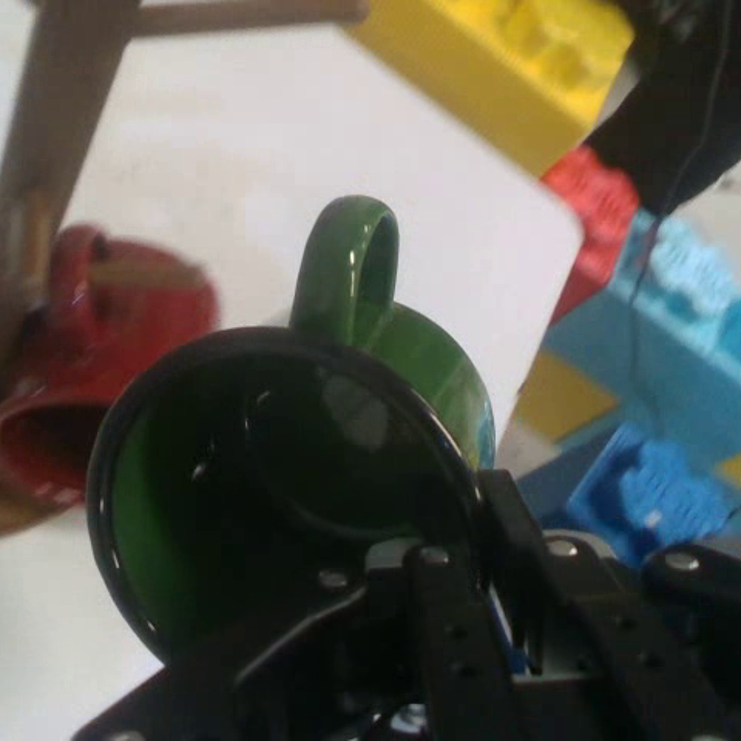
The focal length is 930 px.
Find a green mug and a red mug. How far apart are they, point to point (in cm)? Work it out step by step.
Green mug: pixel (266, 471), depth ≈ 23.3 cm
Red mug: pixel (111, 320), depth ≈ 36.5 cm
Gap across the image ≈ 7.9 cm
Depth gap = 36.5 − 23.3 = 13.2 cm
Total distance = √(gap across the image² + depth gap²) = √(7.9² + 13.2²) = 15.4 cm
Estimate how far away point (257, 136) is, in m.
0.622
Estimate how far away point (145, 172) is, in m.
0.569
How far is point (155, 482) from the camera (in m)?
0.214
